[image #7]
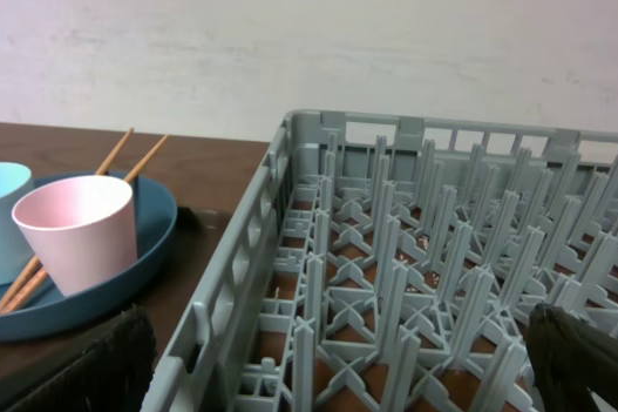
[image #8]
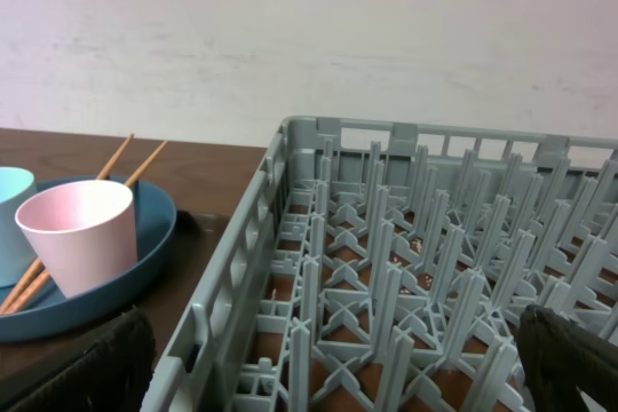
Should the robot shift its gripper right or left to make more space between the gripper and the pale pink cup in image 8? right
